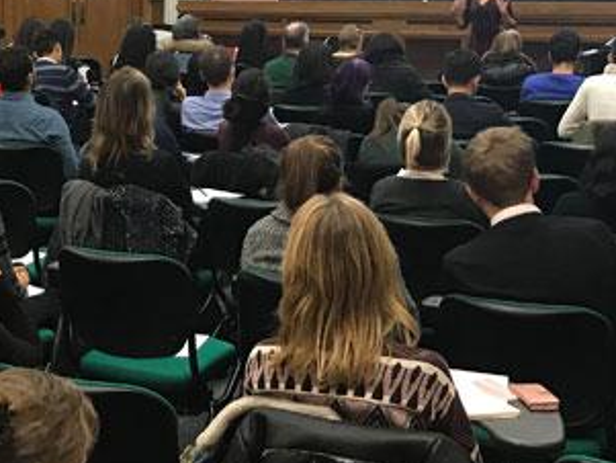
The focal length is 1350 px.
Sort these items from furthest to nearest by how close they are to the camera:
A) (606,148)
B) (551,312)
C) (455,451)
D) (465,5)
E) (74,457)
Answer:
(465,5), (606,148), (551,312), (455,451), (74,457)

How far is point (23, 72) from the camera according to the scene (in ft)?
20.6

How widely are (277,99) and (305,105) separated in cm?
63

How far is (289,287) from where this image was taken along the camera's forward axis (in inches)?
108

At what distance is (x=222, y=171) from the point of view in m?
5.55

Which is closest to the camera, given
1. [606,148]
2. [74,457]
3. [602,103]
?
[74,457]

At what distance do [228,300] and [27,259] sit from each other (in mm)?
1310

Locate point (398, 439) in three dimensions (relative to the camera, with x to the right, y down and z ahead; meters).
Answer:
(0.15, 0.35, 2.33)

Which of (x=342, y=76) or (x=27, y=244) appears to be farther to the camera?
(x=342, y=76)

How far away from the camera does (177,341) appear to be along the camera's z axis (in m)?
4.25

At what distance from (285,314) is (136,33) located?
6.17 meters

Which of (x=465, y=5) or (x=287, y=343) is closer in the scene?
(x=287, y=343)

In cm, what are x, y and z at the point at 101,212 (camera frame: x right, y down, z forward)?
(-74, -7, 482)

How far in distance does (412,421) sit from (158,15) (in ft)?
40.3

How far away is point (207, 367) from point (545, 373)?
1.21 metres

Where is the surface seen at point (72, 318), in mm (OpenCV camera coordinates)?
(-754, 279, 4293)

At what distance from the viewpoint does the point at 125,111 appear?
5.01 metres

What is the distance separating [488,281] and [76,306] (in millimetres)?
1308

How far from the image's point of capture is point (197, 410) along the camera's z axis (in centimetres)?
440

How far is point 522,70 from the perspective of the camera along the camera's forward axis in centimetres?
887

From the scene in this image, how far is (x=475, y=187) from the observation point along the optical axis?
12.9ft

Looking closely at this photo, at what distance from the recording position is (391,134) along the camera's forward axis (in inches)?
237

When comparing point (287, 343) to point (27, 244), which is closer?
point (287, 343)
